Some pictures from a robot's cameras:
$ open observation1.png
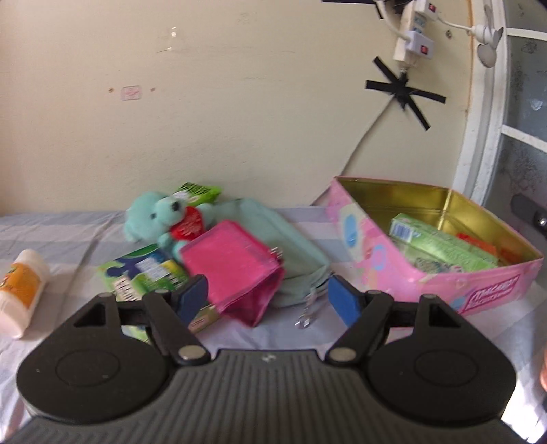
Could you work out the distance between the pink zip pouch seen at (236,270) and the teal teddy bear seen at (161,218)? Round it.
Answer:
I get 5 inches.
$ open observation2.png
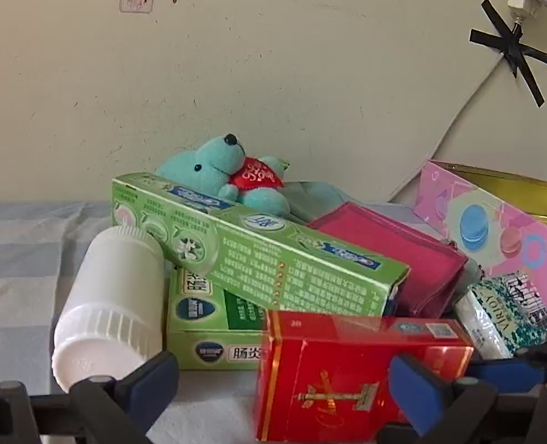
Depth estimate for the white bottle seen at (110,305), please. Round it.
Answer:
It's 7 inches away.
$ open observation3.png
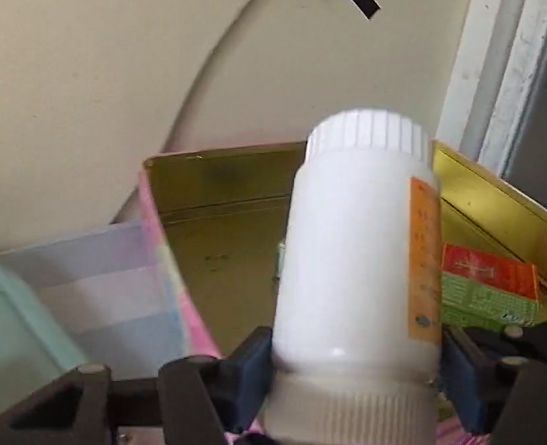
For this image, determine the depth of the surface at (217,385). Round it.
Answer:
I'd estimate 4 inches.
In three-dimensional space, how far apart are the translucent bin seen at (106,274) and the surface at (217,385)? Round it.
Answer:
It comes to 12 inches.
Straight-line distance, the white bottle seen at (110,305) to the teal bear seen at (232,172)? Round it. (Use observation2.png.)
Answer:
I get 7 inches.
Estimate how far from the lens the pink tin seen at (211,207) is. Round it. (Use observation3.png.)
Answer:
Roughly 18 inches.
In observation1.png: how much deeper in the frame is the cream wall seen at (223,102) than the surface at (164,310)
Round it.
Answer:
12 inches.
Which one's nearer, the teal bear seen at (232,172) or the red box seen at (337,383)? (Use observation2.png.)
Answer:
The red box is closest.
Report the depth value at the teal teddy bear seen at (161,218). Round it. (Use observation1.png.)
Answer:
I'd say 11 inches.
